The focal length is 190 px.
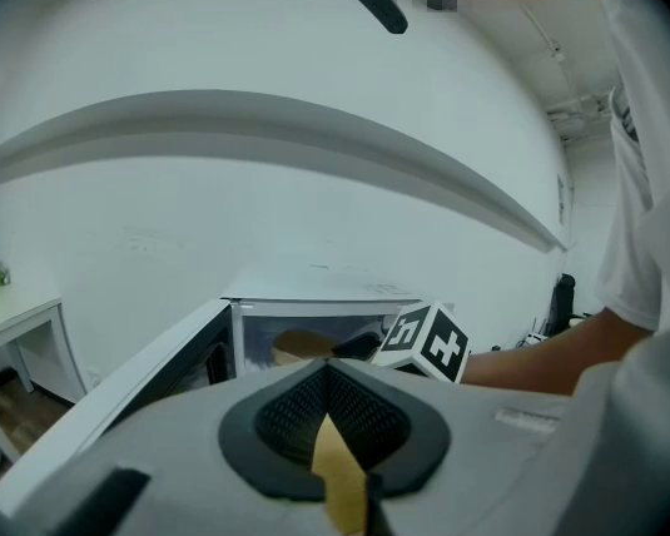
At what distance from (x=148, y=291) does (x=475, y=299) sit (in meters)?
1.667

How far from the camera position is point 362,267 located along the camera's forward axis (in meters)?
0.752

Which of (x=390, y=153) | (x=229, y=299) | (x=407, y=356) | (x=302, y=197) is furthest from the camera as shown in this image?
(x=390, y=153)

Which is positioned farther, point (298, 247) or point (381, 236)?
point (381, 236)

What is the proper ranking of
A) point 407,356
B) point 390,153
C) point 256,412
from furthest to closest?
1. point 390,153
2. point 407,356
3. point 256,412

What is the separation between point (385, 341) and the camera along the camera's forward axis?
19.9cm

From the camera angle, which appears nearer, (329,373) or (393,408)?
(393,408)

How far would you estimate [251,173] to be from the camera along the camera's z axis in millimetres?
577

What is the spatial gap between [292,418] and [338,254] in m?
0.657

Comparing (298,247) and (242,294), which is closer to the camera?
(242,294)

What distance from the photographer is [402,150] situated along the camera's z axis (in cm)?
68.8

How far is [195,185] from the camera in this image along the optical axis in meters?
0.523

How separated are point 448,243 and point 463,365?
35.54 inches

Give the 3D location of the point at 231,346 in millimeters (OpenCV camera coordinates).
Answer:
(-153, 117, 243)

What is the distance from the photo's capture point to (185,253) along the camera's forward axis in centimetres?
53.9

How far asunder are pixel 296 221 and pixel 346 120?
387 mm

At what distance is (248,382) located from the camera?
7.2 cm

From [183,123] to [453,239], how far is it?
51.51 inches

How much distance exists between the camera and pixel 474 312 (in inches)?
42.27

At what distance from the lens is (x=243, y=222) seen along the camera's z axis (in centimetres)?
59.2

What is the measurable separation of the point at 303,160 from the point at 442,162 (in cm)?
59.2

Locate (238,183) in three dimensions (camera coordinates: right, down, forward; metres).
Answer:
(-0.327, -0.293, 0.569)

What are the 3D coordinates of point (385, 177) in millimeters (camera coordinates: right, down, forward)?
(211, -376, 734)
